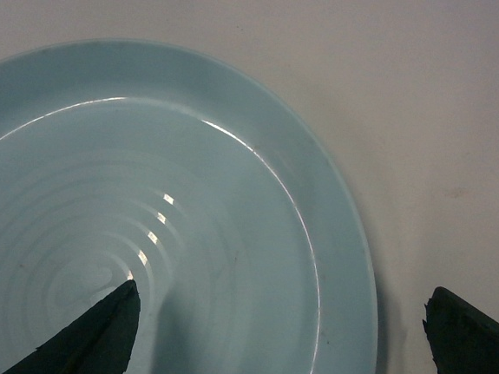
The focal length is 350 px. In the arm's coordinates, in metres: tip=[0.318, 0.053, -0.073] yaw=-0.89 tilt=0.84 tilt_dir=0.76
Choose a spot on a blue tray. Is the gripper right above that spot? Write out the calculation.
Blue tray: pixel (186, 218)
Going straight down, the gripper lands at: (281, 297)
Offset right in the picture ~ -0.033 m
Offset up in the picture ~ 0.026 m
Picture right, in the arm's axes = (cos(yaw), sin(yaw)) = (cos(-0.89), sin(-0.89)) = (0.629, -0.777)
Picture up, in the arm's axes = (-sin(yaw), cos(yaw)) = (0.777, 0.629)
Move = offset right * picture right + offset up * picture up = -0.033 * (0.629, -0.777) + 0.026 * (0.777, 0.629) = (-0.001, 0.042) m
New position = tip + move = (0.318, 0.053) + (-0.001, 0.042) = (0.317, 0.095) m
Length of the move = sqrt((-0.001)**2 + 0.042**2) = 0.042 m
Lined up (within 0.02 m)? 0.042 >= 0.02, so no
